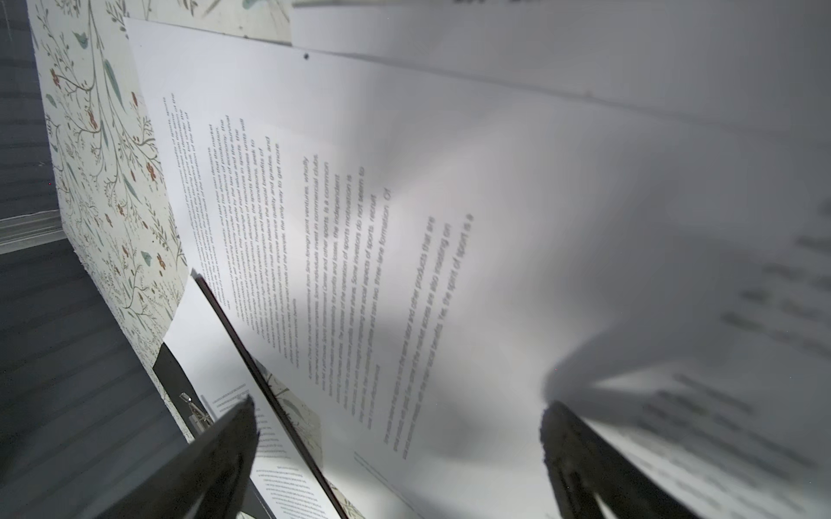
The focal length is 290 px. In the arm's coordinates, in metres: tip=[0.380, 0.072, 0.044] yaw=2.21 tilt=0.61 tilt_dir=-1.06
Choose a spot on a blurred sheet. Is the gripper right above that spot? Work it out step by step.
Blurred sheet: at (728, 359)
Going straight down, the gripper lands at: (445, 355)
Error right in the picture: about 0.072 m
Error up in the picture: about 0.035 m
Picture right, in the arm's axes = (cos(yaw), sin(yaw)) = (cos(2.21), sin(2.21)) = (-0.597, 0.803)
Picture up, in the arm's axes = (-sin(yaw), cos(yaw)) = (-0.803, -0.597)
Move = error right * picture right + error up * picture up = 0.072 * (-0.597, 0.803) + 0.035 * (-0.803, -0.597) = (-0.071, 0.037) m
Target = tip + move = (0.380, 0.072) + (-0.071, 0.037) = (0.309, 0.109) m
Length of the move = sqrt((-0.071)^2 + 0.037^2) = 0.080 m
Lined up (within 0.02 m)? 0.080 >= 0.02, so no
